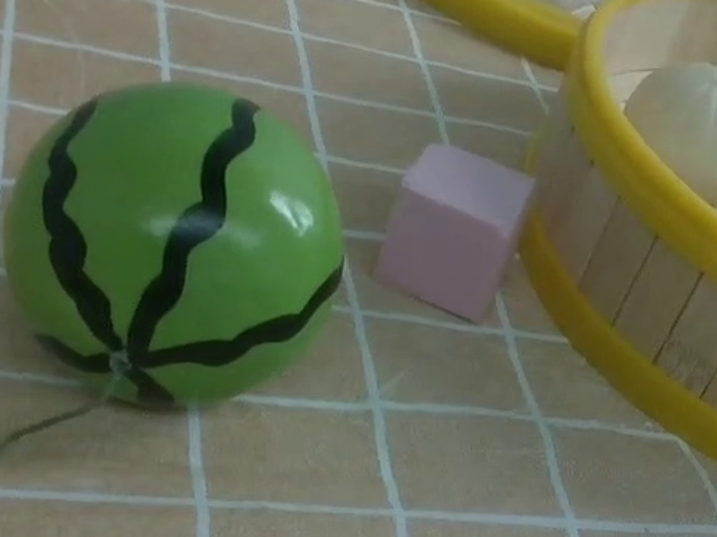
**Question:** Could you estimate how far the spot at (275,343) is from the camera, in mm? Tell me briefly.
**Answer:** The camera sees the spot at (275,343) at a depth of 315 mm.

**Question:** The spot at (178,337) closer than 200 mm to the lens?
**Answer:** No

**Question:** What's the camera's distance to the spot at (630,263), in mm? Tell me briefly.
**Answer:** In this image, the depth of the spot at (630,263) is roughly 388 mm.

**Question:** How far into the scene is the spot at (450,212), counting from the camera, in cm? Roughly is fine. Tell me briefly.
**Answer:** The camera is separated from the spot at (450,212) by 39 cm.

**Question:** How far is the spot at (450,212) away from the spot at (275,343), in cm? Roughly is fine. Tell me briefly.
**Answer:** Measured in 3D, the distance from the spot at (450,212) to the spot at (275,343) is 9 cm.

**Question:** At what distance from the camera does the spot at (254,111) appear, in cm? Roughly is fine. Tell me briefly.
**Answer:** The range from the camera to the spot at (254,111) is 33 cm.

